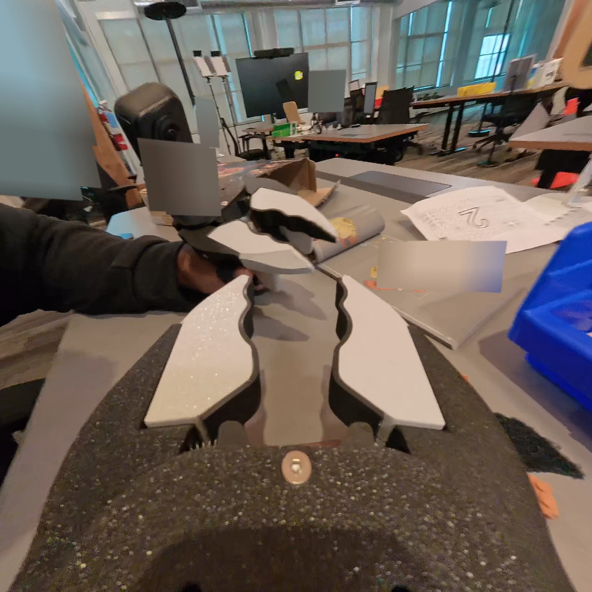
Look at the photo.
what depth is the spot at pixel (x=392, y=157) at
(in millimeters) 2526 mm.
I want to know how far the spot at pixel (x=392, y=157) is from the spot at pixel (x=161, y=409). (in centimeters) 302.8 cm.
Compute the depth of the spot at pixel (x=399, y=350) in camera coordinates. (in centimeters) 8.2 cm.
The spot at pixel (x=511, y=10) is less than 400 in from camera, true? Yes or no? Yes.
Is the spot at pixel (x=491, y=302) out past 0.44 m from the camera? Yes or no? No.
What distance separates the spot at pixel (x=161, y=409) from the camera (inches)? 2.5 in.
